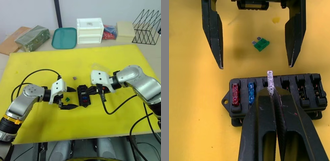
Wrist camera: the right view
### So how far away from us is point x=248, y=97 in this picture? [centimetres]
Roughly 12.4 centimetres.

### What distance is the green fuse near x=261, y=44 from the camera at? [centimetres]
The green fuse near x=261, y=44 sits about 17.4 centimetres away.

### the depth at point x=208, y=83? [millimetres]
Roughly 156 millimetres from the viewpoint.

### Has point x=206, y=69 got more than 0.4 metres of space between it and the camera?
nope

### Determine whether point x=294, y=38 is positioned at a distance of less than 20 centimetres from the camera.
yep

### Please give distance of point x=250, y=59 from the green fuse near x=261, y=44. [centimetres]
Best guess: 2.7 centimetres.

